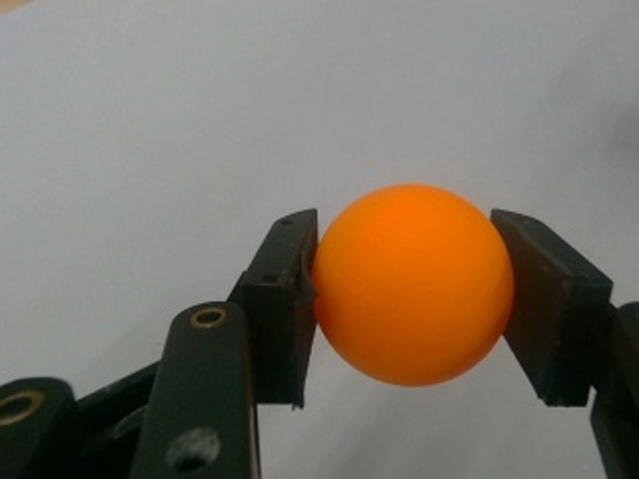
- Which has the larger distance to the camera, pixel (340, 334) or pixel (252, 82)?
[A] pixel (340, 334) [B] pixel (252, 82)
- B
